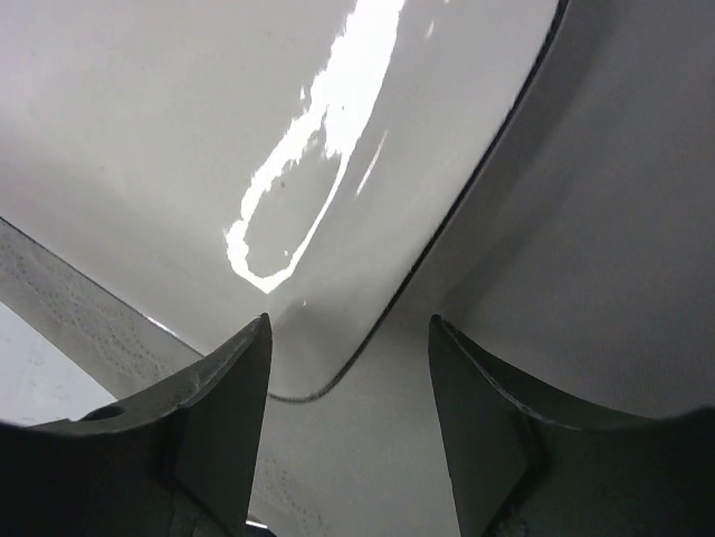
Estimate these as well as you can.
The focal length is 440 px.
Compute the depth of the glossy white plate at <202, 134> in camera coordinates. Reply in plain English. About 14.5 centimetres.
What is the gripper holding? Nothing; its jaws are open.
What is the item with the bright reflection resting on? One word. Placemat
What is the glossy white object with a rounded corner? It looks like a white plate with a dark rim.
